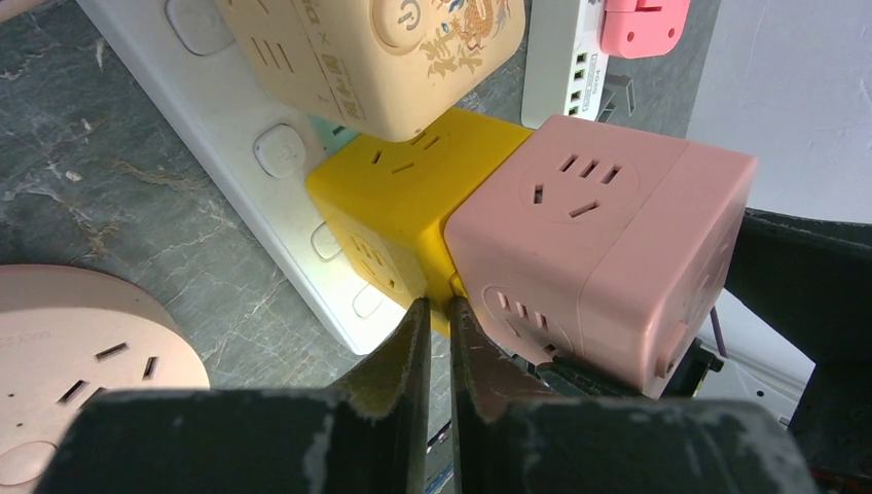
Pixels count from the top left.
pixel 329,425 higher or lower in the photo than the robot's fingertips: lower
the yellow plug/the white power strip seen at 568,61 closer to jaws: the yellow plug
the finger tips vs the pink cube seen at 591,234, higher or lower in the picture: lower
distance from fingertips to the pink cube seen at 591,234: 6.0 cm
